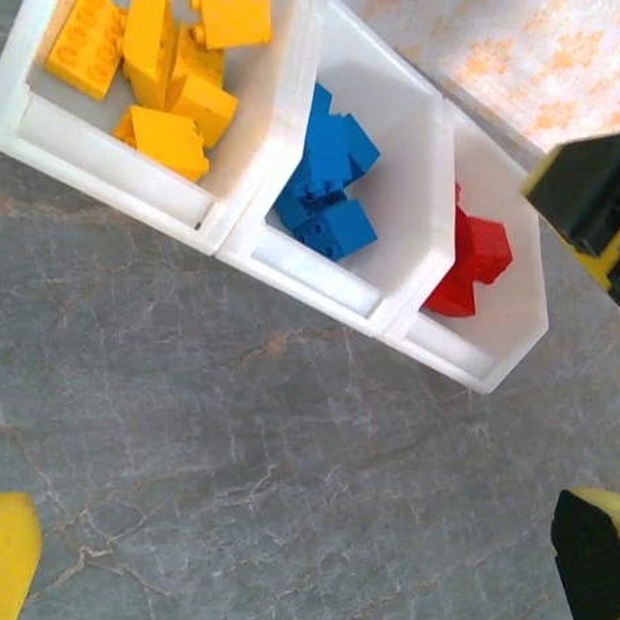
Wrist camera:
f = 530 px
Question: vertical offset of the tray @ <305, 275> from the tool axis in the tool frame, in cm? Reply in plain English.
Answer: For the arm to point straight at the tray @ <305, 275>, its up/down shift in the gripper's frame is 3.5 cm down.

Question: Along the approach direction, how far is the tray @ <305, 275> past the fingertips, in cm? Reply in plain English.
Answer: Ignoring sideways offset, the tray @ <305, 275> is ahead of the fingertips along the gripper's pointing direction by 21.3 cm.

